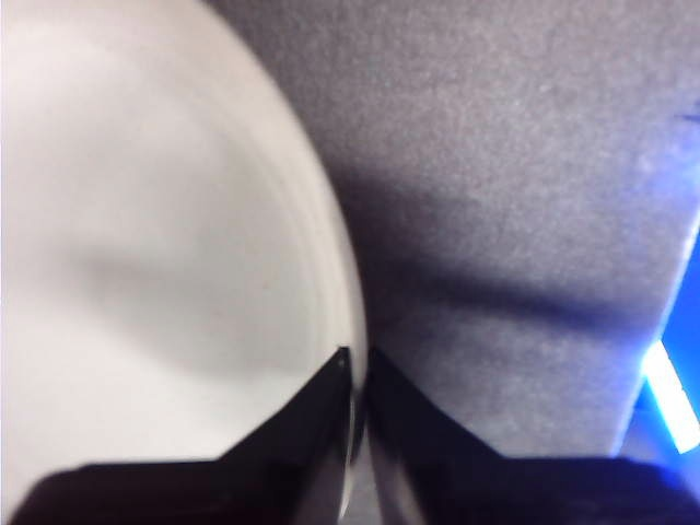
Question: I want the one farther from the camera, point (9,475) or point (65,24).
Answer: point (9,475)

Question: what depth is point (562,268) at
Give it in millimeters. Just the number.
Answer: 136

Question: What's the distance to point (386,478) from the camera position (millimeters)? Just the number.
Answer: 96

